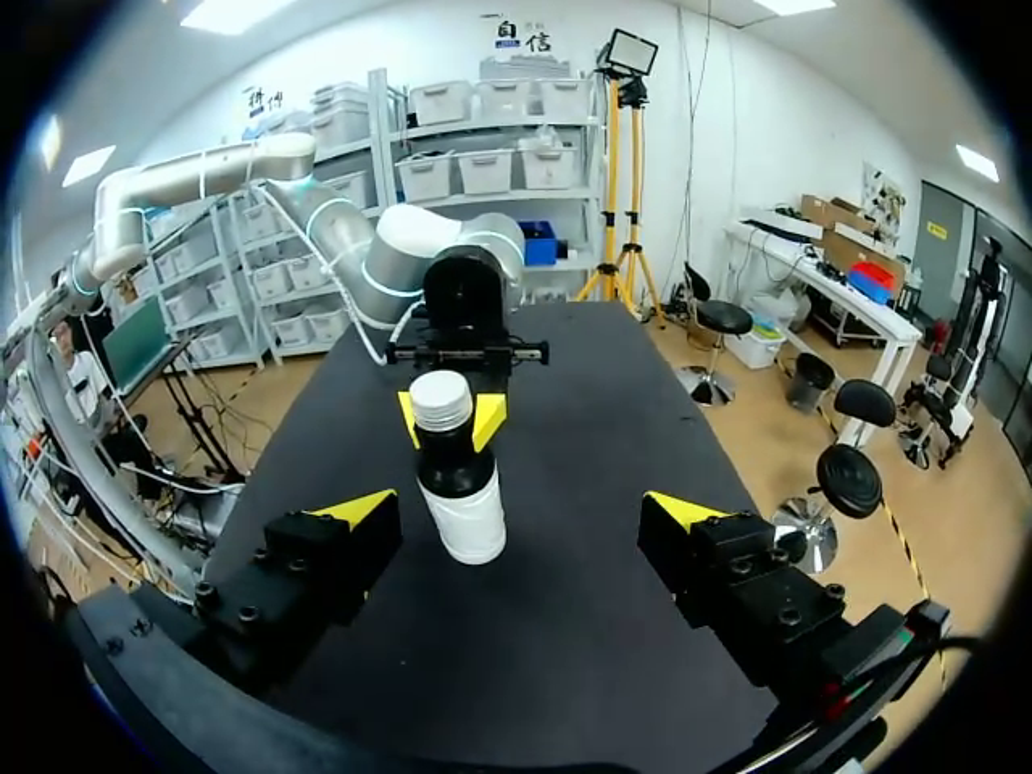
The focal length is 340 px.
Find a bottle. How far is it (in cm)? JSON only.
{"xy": [457, 474], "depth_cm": 22.5}
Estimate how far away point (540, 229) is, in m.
1.991
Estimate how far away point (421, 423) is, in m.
0.207
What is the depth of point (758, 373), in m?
1.848
